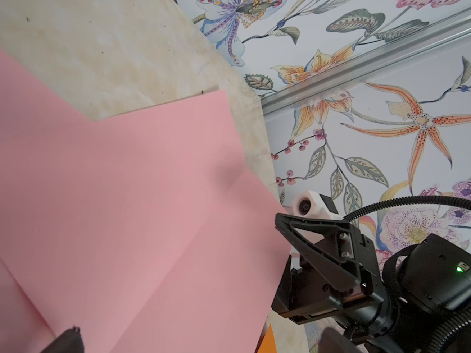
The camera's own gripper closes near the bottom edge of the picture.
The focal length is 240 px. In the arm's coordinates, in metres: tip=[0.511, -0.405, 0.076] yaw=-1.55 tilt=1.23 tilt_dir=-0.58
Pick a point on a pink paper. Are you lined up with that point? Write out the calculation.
Pink paper: at (90, 203)
Where the gripper would land if lowered straight down: (106, 338)
Offset right in the image ≈ -0.023 m
Offset up in the image ≈ 0.061 m
Image right, in the arm's axes = (cos(yaw), sin(yaw)) = (cos(-1.55), sin(-1.55)) = (0.021, -1.000)
Image up, in the arm's axes = (-sin(yaw), cos(yaw)) = (1.000, 0.021)
Move = offset right * image right + offset up * image up = -0.023 * (0.021, -1.000) + 0.061 * (1.000, 0.021) = (0.061, 0.024) m
New position = tip + move = (0.511, -0.405) + (0.061, 0.024) = (0.572, -0.381) m
Length of the move = sqrt(0.061^2 + 0.024^2) = 0.066 m
Lined up (within 0.02 m)? 0.066 >= 0.02, so no
